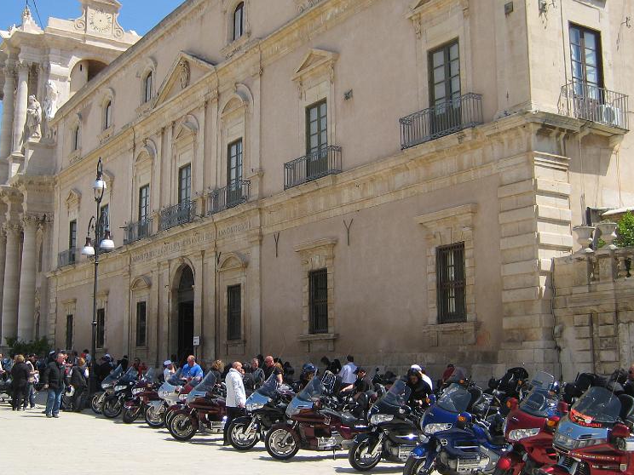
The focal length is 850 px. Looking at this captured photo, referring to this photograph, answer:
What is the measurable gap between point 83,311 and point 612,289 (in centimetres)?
2682

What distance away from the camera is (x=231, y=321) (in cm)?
2549

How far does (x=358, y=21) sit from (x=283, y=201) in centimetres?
519

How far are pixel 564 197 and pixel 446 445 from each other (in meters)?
7.71

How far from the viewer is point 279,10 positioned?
24501mm

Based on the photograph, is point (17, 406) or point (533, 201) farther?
point (17, 406)

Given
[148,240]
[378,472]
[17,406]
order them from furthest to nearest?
[148,240] > [17,406] > [378,472]

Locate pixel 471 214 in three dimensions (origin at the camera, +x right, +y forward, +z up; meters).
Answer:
(3.09, 17.02, 0.47)

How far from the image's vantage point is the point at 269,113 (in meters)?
24.4

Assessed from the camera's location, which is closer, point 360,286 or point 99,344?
point 360,286

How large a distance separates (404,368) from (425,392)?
626 cm

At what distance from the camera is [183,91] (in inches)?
1130

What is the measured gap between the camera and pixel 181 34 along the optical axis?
3027 cm

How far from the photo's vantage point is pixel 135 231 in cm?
3193

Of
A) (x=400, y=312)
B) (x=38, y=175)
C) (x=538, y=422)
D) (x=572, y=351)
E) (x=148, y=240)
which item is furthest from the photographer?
(x=38, y=175)

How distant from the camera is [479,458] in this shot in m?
10.0

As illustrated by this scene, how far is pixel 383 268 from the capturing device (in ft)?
63.6

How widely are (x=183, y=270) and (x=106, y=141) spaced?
904 centimetres

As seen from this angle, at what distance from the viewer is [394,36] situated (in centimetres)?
1981

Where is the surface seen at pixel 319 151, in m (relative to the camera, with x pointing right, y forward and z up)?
(0.05, 22.06, 2.25)

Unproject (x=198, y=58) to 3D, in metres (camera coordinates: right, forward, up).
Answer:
(-4.00, 28.37, 6.03)

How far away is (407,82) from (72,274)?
2354 centimetres

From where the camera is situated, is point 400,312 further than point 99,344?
No
